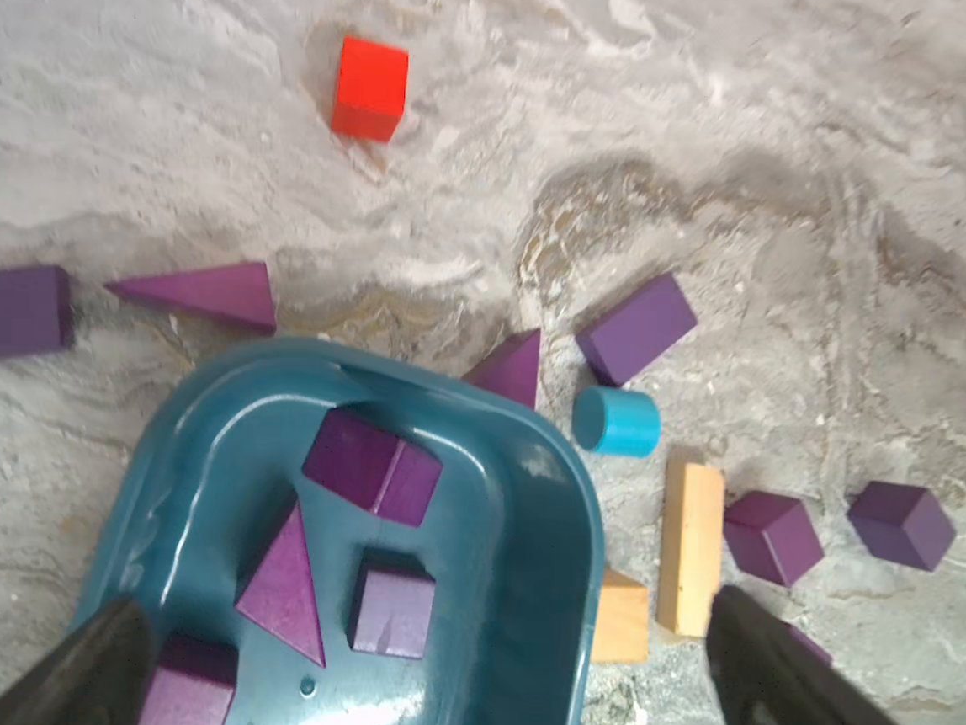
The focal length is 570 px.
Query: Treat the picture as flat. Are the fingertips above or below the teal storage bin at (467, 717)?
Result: Above
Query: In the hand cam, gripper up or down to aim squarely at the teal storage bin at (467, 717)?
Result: down
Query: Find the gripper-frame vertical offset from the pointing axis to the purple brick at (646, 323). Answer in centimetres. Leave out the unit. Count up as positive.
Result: -5.2
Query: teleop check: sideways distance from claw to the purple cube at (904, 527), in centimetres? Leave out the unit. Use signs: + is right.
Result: 24.7
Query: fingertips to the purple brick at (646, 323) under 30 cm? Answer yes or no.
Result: Yes
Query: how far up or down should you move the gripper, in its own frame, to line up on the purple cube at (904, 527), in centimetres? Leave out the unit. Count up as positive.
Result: -14.4
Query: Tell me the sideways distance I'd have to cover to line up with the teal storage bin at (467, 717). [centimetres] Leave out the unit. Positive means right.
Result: 1.7
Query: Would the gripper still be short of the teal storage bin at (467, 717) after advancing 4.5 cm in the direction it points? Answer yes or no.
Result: Yes
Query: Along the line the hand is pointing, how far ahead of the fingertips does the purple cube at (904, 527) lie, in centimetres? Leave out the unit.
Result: 14.7
